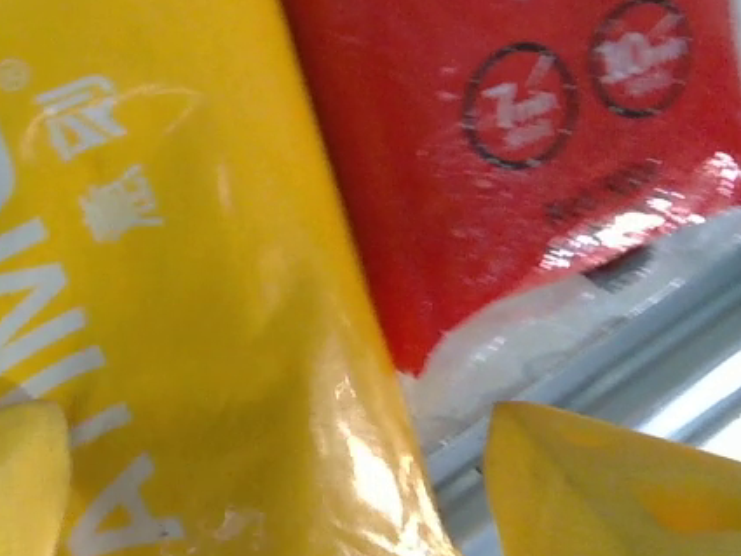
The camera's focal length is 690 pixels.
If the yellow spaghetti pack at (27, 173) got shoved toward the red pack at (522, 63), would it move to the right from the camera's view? Yes
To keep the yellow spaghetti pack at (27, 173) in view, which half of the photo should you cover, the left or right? Right
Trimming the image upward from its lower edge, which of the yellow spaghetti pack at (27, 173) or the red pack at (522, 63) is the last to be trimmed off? The red pack
